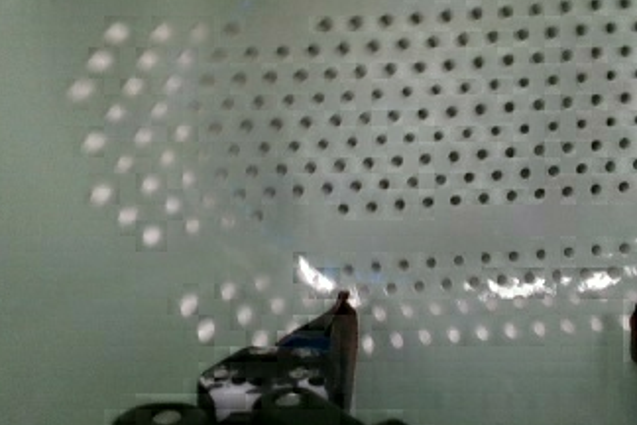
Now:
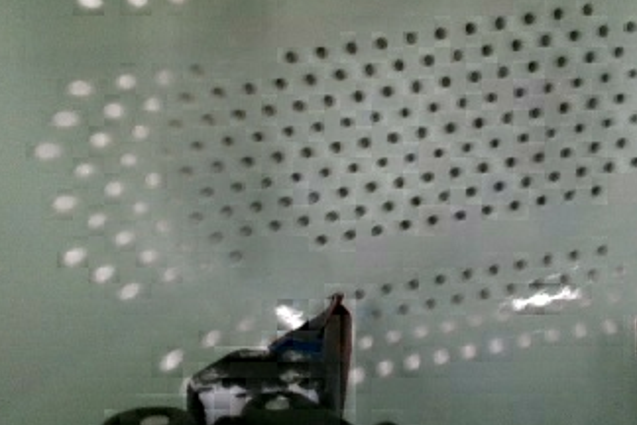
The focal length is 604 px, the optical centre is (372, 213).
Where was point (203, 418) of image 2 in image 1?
on the gripper
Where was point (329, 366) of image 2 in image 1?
on the gripper
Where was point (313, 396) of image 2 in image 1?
on the gripper
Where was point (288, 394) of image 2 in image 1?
on the gripper
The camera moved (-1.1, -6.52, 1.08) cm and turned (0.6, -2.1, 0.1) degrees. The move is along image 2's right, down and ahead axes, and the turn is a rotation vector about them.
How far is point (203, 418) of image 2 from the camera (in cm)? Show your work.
In image 1: it moves with the camera, so can't triangulate
Depth by eye: about 10.6 cm
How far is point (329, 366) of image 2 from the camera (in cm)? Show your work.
In image 1: it moves with the camera, so can't triangulate
Depth by eye: about 12.0 cm
